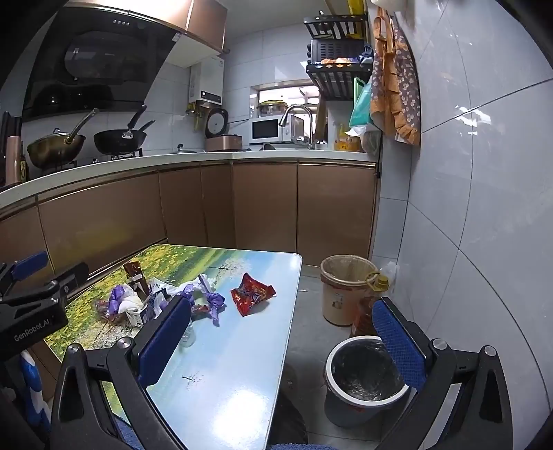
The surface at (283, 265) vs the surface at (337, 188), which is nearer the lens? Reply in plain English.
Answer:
the surface at (283, 265)
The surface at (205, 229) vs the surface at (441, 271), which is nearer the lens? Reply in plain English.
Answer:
the surface at (441, 271)
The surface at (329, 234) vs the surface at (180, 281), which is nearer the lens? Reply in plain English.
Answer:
the surface at (180, 281)
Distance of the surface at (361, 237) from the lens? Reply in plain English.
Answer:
The camera is 1.204 m from the surface at (361, 237).
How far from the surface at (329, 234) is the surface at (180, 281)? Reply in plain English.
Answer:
approx 0.943 m
